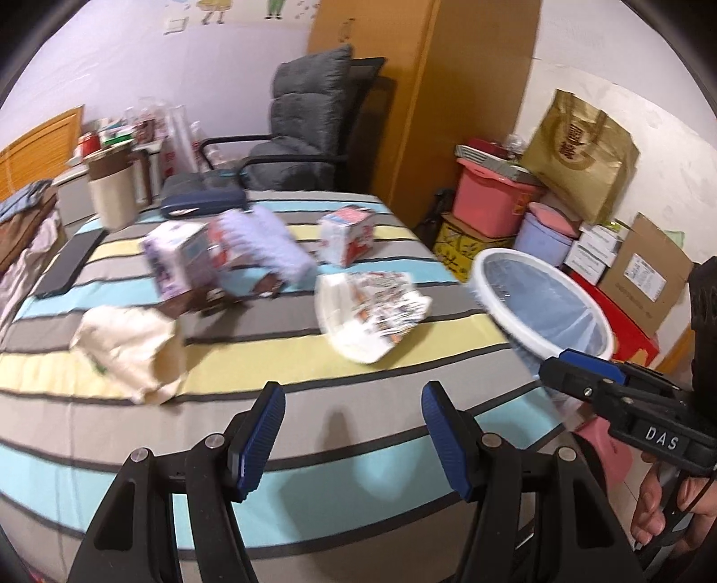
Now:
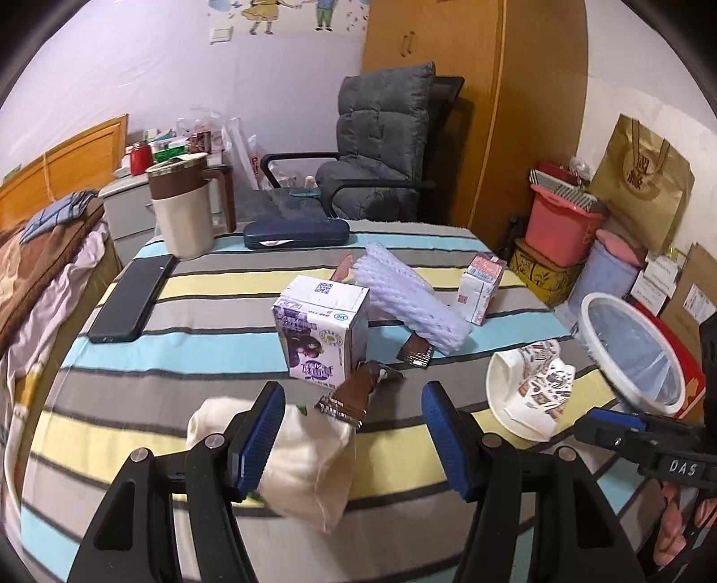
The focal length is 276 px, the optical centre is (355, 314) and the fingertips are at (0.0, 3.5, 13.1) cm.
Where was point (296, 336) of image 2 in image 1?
[154, 265]
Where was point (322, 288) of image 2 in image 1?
[175, 228]
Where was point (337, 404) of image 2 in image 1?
[166, 305]
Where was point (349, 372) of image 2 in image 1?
[192, 293]
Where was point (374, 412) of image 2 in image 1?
[215, 329]
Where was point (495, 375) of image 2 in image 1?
[325, 300]
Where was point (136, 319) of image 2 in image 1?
[68, 276]
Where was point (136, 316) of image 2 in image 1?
[68, 274]
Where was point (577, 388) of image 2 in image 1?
[450, 327]
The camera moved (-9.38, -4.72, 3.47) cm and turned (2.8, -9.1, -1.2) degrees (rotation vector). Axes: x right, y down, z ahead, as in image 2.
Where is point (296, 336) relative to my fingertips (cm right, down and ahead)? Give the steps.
Same point in image 1: (154, 265)
Lens distortion: too large to triangulate
Depth by eye: about 16.9 cm
Right of the camera = (x - centre x) * depth / focal length = (296 - 355) * 16.9 / 276 = -3.6 cm
Down from the camera = (y - centre y) * depth / focal length = (336 - 314) * 16.9 / 276 = 1.3 cm
From the fingertips = (right, down, depth) - fingertips = (-3.6, 1.3, 16.9) - (0.0, 3.5, 13.1) = (-3.6, -2.2, 3.8) cm
If I closed now, would that point be between the fingertips? no
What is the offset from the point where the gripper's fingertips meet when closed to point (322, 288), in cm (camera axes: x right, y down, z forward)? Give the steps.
Same point in image 1: (175, 228)
Lens distortion: too large to triangulate
Depth by eye: about 17.0 cm
Right of the camera = (x - centre x) * depth / focal length = (322 - 355) * 17.0 / 276 = -2.0 cm
Down from the camera = (y - centre y) * depth / focal length = (288 - 314) * 17.0 / 276 = -1.6 cm
From the fingertips = (right, down, depth) - fingertips = (-2.0, -1.6, 17.0) - (0.0, 3.5, 13.1) = (-2.0, -5.1, 3.9) cm
If I closed now, would that point be between the fingertips? no
